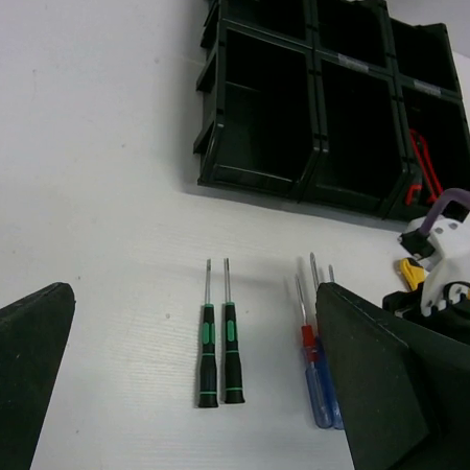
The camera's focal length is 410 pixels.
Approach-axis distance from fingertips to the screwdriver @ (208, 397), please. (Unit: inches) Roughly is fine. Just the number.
2

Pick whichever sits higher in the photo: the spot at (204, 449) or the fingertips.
the fingertips

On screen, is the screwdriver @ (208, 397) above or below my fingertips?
below

